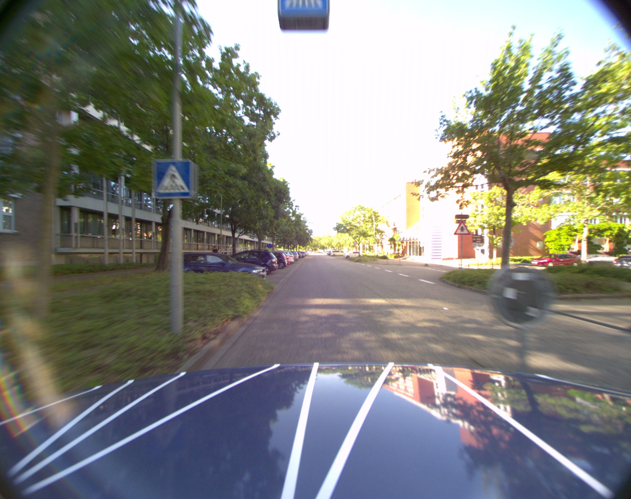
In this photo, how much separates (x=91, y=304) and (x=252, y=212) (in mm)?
12003

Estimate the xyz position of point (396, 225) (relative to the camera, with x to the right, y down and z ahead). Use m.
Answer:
(17.84, -6.03, 49.78)

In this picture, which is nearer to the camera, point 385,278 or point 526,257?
point 385,278

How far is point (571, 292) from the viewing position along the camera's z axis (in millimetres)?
7445

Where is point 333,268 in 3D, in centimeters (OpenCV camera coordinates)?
(156, 154, 2013)

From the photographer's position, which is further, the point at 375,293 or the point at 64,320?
the point at 375,293

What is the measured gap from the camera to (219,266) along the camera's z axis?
9.37 meters

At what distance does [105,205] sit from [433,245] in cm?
3488

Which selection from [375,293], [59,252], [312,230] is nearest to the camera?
[375,293]

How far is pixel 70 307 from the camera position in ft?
14.5

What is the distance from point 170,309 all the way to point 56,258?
18.1 m

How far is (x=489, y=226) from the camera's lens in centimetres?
2607

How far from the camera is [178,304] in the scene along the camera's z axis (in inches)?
191

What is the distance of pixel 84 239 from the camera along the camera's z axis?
56.8 feet

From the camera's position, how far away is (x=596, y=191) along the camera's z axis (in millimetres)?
10054

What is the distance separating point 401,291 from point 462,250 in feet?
103

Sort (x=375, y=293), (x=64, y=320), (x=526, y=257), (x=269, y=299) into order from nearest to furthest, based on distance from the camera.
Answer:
(x=64, y=320) < (x=269, y=299) < (x=375, y=293) < (x=526, y=257)

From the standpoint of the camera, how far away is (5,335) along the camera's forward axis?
10.0ft

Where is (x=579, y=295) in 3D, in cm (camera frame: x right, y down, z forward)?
(839, 138, 709)

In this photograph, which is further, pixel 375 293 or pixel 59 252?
pixel 59 252

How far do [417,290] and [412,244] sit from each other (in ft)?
120

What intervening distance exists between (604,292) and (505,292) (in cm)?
928

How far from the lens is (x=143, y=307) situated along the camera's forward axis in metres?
4.72
